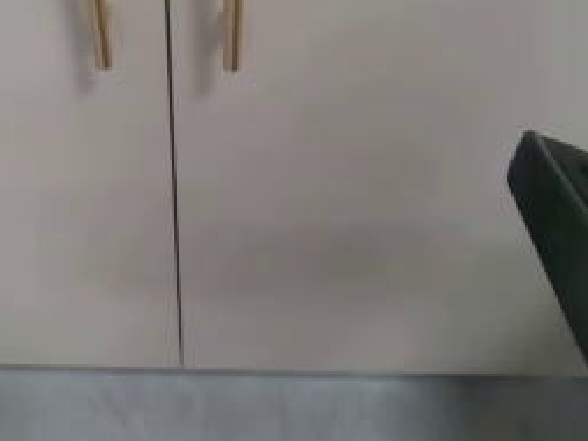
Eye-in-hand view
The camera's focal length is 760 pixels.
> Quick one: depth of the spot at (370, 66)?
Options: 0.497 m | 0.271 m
0.497 m
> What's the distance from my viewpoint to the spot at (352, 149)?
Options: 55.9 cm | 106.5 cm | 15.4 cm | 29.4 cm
55.9 cm
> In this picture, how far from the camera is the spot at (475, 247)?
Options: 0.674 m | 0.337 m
0.674 m
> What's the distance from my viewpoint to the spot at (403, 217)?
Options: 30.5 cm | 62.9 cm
62.9 cm
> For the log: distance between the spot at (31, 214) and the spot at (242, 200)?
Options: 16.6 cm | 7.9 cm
16.6 cm
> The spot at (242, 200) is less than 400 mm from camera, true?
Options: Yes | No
No
